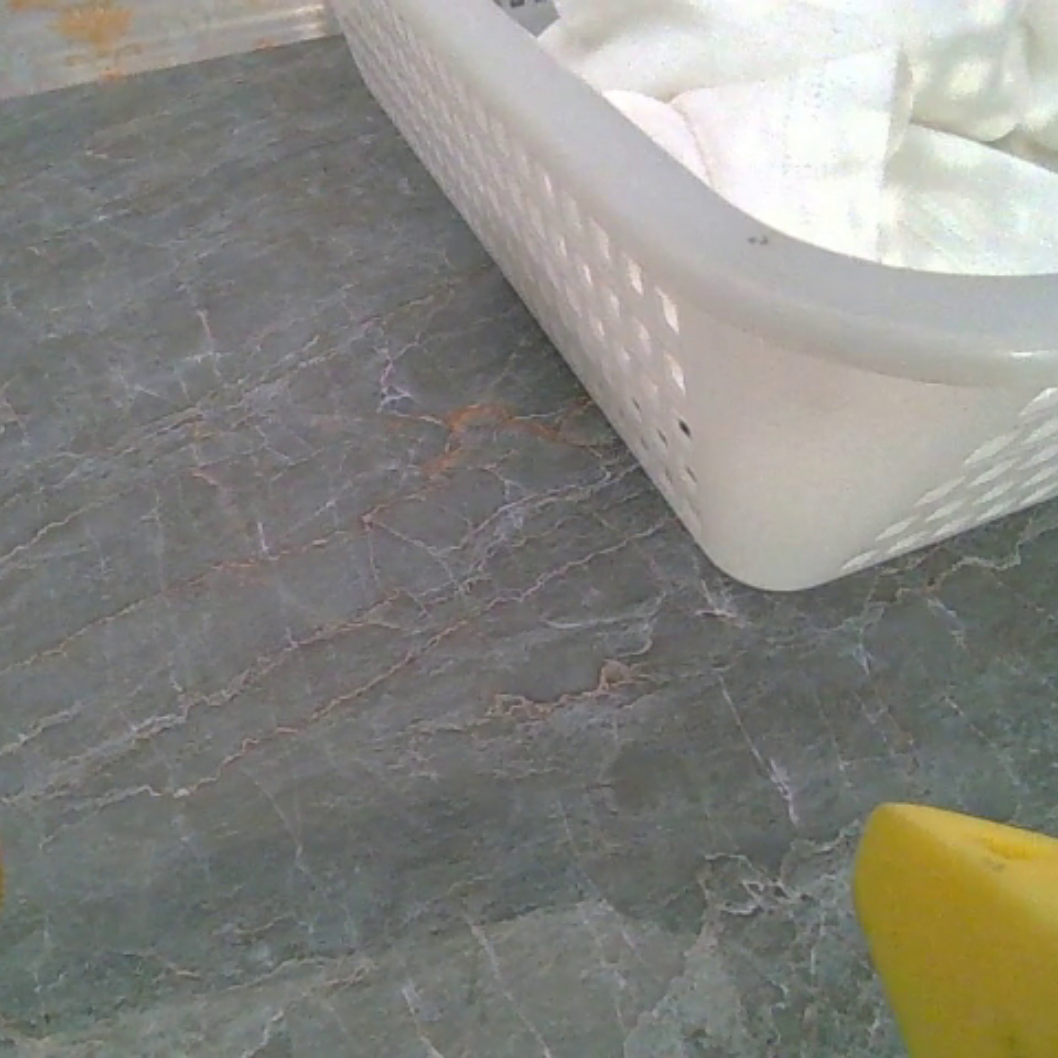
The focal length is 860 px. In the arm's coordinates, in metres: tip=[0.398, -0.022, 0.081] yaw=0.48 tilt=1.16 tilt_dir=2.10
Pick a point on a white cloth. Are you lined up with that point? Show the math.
White cloth: at (843, 120)
Where the gripper would land if lowered vertically: (470, 985)
Offset right in the picture ≈ 0.089 m
Offset up in the picture ≈ 0.149 m
Picture right, in the arm's axes = (cos(yaw), sin(yaw)) = (cos(0.48), sin(0.48)) = (0.887, 0.462)
Picture up, in the arm's axes = (-sin(yaw), cos(yaw)) = (-0.462, 0.887)
Move = offset right × picture right + offset up × picture up = 0.089 × (0.887, 0.462) + 0.149 × (-0.462, 0.887) = (0.010, 0.173) m
Target = tip + move = (0.398, -0.022) + (0.010, 0.173) = (0.408, 0.151) m
Distance to move = √(0.010² + 0.173²) = 0.173 m
Lined up (within 0.02 m)? 0.173 ≥ 0.02, so no
